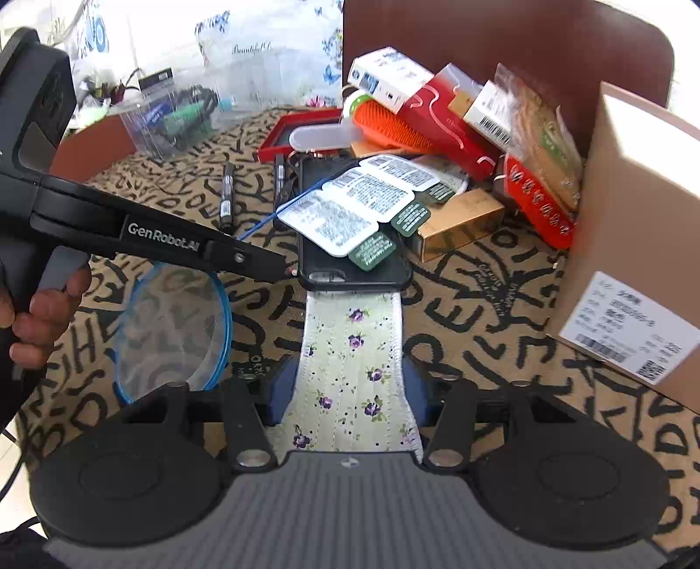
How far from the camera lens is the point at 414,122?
22.5 centimetres

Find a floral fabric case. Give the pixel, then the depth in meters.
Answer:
(354,350), 0.161 meters

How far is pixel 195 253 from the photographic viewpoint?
0.136 metres

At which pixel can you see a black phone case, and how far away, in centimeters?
(354, 267), 18.9 centimeters

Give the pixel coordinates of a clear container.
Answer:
(174,117)

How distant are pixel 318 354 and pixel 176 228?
0.091m

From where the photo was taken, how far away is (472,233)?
22.9 centimetres

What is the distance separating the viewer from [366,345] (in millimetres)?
164

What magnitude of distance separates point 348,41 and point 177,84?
0.838 feet

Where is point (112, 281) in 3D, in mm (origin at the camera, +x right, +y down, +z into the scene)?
(-214, -14, 232)

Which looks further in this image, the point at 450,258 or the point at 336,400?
the point at 450,258

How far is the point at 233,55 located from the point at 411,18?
1.391ft

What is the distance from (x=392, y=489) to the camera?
0.051 m

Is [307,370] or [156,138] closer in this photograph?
[307,370]

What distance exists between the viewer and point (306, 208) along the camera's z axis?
8.08 inches

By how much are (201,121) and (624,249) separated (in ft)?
1.730

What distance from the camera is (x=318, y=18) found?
0.368 meters

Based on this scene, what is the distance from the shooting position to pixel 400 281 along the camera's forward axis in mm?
183

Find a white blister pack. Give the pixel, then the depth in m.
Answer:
(345,205), 0.204 m

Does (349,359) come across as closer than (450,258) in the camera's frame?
Yes

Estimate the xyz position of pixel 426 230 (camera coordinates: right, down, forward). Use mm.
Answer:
(47, -44, 210)
